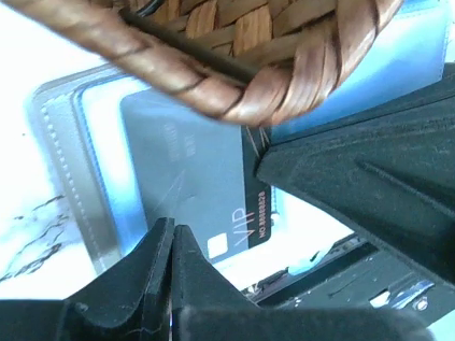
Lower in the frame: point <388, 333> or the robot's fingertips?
Point <388, 333>.
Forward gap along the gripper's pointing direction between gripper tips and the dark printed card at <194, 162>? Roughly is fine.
2 centimetres.
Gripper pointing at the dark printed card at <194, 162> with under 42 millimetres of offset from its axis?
Yep.
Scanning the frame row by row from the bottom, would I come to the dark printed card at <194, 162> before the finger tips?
Nope.
